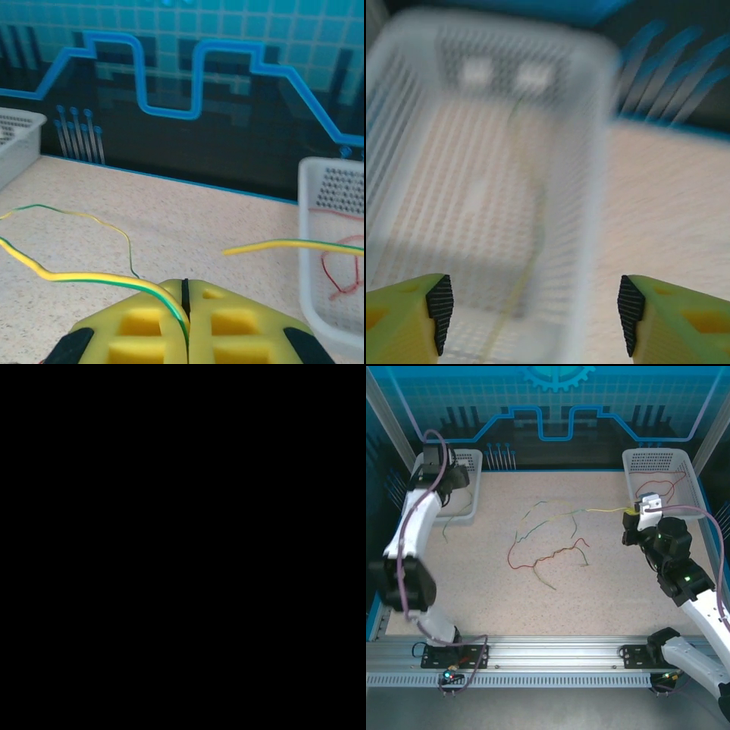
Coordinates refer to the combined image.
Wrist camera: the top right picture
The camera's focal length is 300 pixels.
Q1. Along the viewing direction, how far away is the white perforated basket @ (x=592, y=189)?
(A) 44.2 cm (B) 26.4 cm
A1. (B) 26.4 cm

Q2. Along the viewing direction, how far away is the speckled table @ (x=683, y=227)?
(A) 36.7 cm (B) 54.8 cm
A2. (A) 36.7 cm

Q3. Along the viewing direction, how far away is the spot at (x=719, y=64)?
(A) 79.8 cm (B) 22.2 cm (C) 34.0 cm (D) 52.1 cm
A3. (C) 34.0 cm

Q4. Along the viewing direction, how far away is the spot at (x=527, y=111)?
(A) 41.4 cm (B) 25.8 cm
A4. (A) 41.4 cm

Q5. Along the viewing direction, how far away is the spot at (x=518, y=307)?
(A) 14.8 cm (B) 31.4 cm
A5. (B) 31.4 cm

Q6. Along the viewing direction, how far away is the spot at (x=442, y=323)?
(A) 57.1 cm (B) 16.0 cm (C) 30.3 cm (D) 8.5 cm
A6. (D) 8.5 cm

